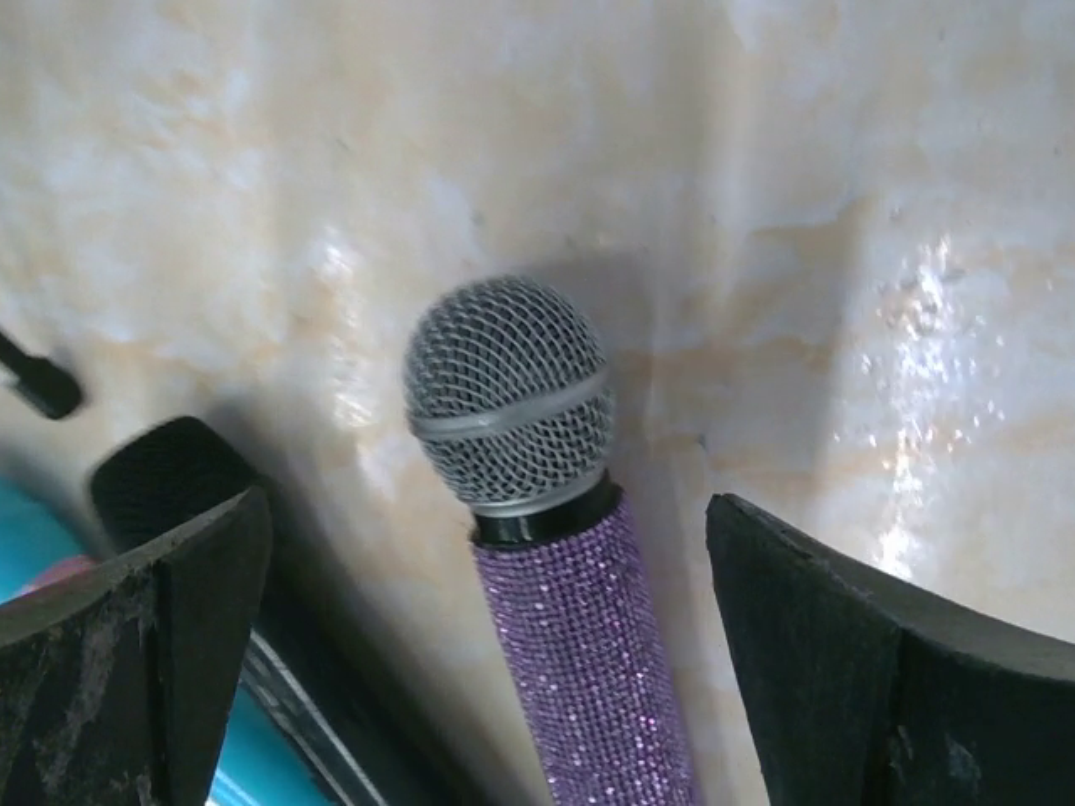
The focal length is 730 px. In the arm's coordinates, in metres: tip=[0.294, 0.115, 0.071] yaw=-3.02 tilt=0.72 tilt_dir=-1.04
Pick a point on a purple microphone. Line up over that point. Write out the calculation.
Purple microphone: at (508, 373)
Going straight down, the gripper lands at: (507, 488)
Error right in the picture ≈ -0.001 m
Error up in the picture ≈ 0.025 m
Picture right, in the arm's axes = (cos(yaw), sin(yaw)) = (cos(-3.02), sin(-3.02)) = (-0.993, -0.121)
Picture up, in the arm's axes = (-sin(yaw), cos(yaw)) = (0.121, -0.993)
Move = error right · picture right + error up · picture up = -0.001 · (-0.993, -0.121) + 0.025 · (0.121, -0.993) = (0.004, -0.025) m
Goal = tip + move = (0.294, 0.115) + (0.004, -0.025) = (0.298, 0.090) m
Length of the move = √(0.004² + (-0.025)²) = 0.025 m
Lined up before the move (within 0.02 m)? 0.025 ≥ 0.02, so no
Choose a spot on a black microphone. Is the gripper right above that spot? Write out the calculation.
Black microphone: at (330, 697)
Going straight down, the gripper lands at: (507, 488)
Error right in the picture ≈ -0.063 m
Error up in the picture ≈ -0.082 m
Picture right, in the arm's axes = (cos(yaw), sin(yaw)) = (cos(-3.02), sin(-3.02)) = (-0.993, -0.121)
Picture up, in the arm's axes = (-sin(yaw), cos(yaw)) = (0.121, -0.993)
Move = error right · picture right + error up · picture up = -0.063 · (-0.993, -0.121) + (-0.082) · (0.121, -0.993) = (0.053, 0.089) m
Goal = tip + move = (0.294, 0.115) + (0.053, 0.089) = (0.347, 0.204) m
Length of the move = √(0.053² + 0.089²) = 0.104 m
Lined up (within 0.02 m)? 0.104 ≥ 0.02, so no
